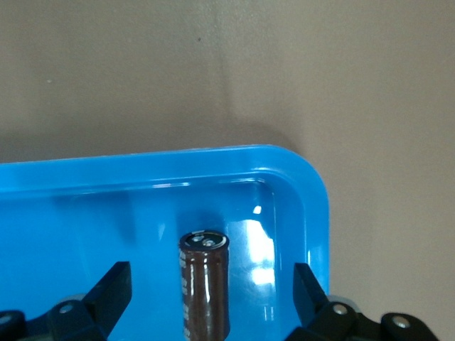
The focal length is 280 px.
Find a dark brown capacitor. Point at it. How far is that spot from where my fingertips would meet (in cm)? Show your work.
Where the fingertips would meet: at (212, 277), depth ≈ 16.4 cm
Dark brown capacitor: at (204, 253), depth ≈ 14.9 cm
Forward = object depth − fingertip depth = 14.9 − 16.4 = -1.5 cm
Right of the fingertips ≈ -0.3 cm
Down from the fingertips ≈ -1.9 cm
Total distance = √(forward² + right² + down²) = √((-1.5)² + (-0.3)² + (-1.9)²) = 2.4 cm
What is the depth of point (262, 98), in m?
0.163
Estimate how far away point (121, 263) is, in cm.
14.5
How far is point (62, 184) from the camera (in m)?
0.137
